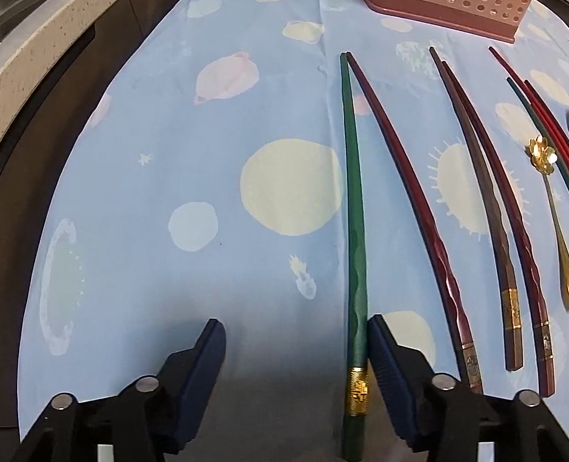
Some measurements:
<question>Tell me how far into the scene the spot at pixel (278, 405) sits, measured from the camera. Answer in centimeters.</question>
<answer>10.7 cm.</answer>
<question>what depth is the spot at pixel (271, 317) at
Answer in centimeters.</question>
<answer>12.3 cm.</answer>
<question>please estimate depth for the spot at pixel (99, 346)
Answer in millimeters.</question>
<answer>117 mm.</answer>
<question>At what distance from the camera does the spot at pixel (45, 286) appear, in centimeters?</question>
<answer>13.0 cm.</answer>
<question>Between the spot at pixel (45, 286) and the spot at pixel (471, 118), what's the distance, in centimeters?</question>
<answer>27.9 cm.</answer>
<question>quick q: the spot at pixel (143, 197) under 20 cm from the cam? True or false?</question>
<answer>True.</answer>
